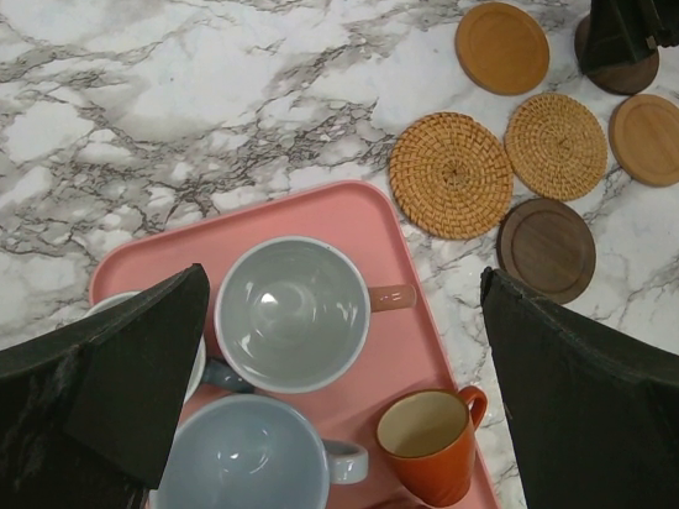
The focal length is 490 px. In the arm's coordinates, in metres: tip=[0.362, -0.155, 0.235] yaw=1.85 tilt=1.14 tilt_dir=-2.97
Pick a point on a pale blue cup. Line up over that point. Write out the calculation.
Pale blue cup: at (246, 454)
Where the gripper would land: (296, 313)
Offset right in the picture ≈ -0.028 m
Offset up in the picture ≈ -0.083 m
Picture right, in the arm's axes = (cos(yaw), sin(yaw)) = (cos(1.85), sin(1.85)) = (-0.276, 0.961)
Picture up, in the arm's axes = (-sin(yaw), cos(yaw)) = (-0.961, -0.276)
Move = offset right · picture right + offset up · picture up = -0.028 · (-0.276, 0.961) + (-0.083) · (-0.961, -0.276) = (0.087, -0.004) m
New position = tip + move = (0.362, -0.155) + (0.087, -0.004) = (0.449, -0.159) m
Length of the move = √(0.087² + (-0.004)²) = 0.087 m
Lined up before moving (within 0.02 m)? 0.087 ≥ 0.02, so no
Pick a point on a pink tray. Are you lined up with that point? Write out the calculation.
Pink tray: at (348, 214)
Where the gripper would land: (296, 313)
Offset right in the picture ≈ 0.041 m
Offset up in the picture ≈ 0.078 m
Picture right, in the arm's axes = (cos(yaw), sin(yaw)) = (cos(1.85), sin(1.85)) = (-0.276, 0.961)
Picture up, in the arm's axes = (-sin(yaw), cos(yaw)) = (-0.961, -0.276)
Move = offset right · picture right + offset up · picture up = 0.041 · (-0.276, 0.961) + 0.078 · (-0.961, -0.276) = (-0.086, 0.018) m
New position = tip + move = (0.362, -0.155) + (-0.086, 0.018) = (0.276, -0.137) m
Length of the move = √((-0.086)² + 0.018²) = 0.088 m
Lined up (within 0.02 m)? 0.088 ≥ 0.02, so no
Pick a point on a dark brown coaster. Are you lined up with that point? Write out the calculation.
Dark brown coaster: at (546, 241)
Where the gripper would land: (296, 313)
Offset right in the picture ≈ 0.207 m
Offset up in the picture ≈ 0.062 m
Picture right, in the arm's axes = (cos(yaw), sin(yaw)) = (cos(1.85), sin(1.85)) = (-0.276, 0.961)
Picture up, in the arm's axes = (-sin(yaw), cos(yaw)) = (-0.961, -0.276)
Move = offset right · picture right + offset up · picture up = 0.207 · (-0.276, 0.961) + 0.062 · (-0.961, -0.276) = (-0.117, 0.182) m
New position = tip + move = (0.362, -0.155) + (-0.117, 0.182) = (0.245, 0.027) m
Length of the move = √((-0.117)² + 0.182²) = 0.216 m
Lined up (within 0.02 m)? 0.216 ≥ 0.02, so no
